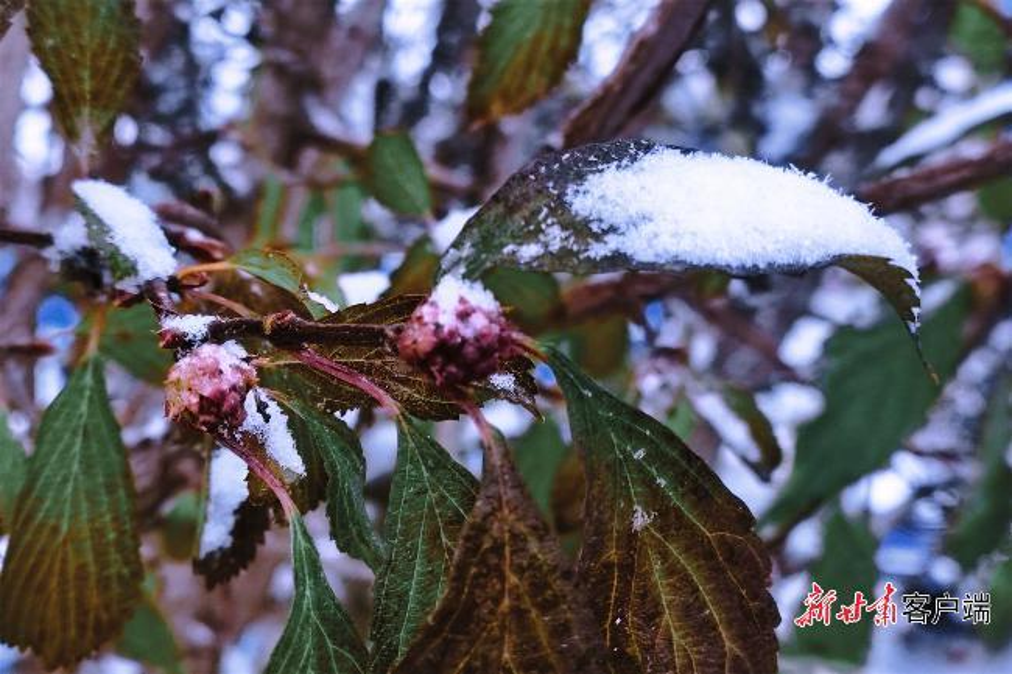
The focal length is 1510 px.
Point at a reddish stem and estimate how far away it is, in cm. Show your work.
Position in the image: (347, 377)
Endpoints: (296, 351), (399, 407)
Span in pixels = sqrt((399 - 296)^2 + (407 - 351)^2) = 117 px
Physical span: about 1.3 cm
Distance from the camera = focal length * physical span / span in pixels = 1510 * 1.3 / 117 = 16.8 cm
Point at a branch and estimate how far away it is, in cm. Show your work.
Position in the image: (282, 332)
Endpoints: (161, 332), (385, 332)
Span in pixels = 385 - 161 = 224 px
Physical span: about 2.4 cm
Distance from the camera = focal length * physical span / span in pixels = 1510 * 2.4 / 224 = 16.2 cm
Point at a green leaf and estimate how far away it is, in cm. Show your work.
Position in the image: (606, 237)
Endpoints: (475, 214), (900, 242)
Span in pixels = sqrt((900 - 475)^2 + (242 - 214)^2) = 426 px
Physical span: about 4.3 cm
Distance from the camera = focal length * physical span / span in pixels = 1510 * 4.3 / 426 = 15.2 cm
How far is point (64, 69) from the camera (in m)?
0.214
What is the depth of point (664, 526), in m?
0.159
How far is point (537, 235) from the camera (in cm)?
15.3
